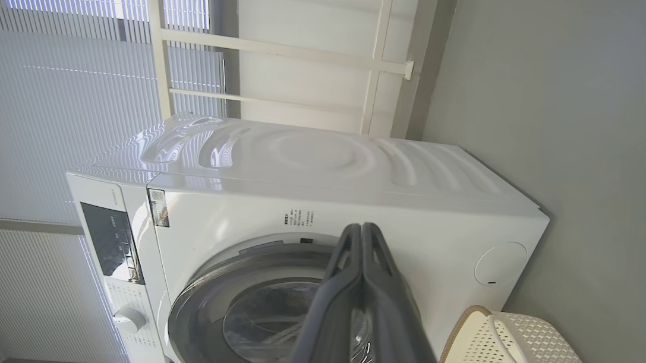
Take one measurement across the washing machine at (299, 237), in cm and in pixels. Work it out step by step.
Physical size ≈ 76.9 cm
Edges: (105, 287), (508, 184)
Size in the image = √((508 - 105)² + (287 - 184)²) = 416 px
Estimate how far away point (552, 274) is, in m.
0.523
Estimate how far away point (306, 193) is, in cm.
44.1
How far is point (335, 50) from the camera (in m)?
1.115
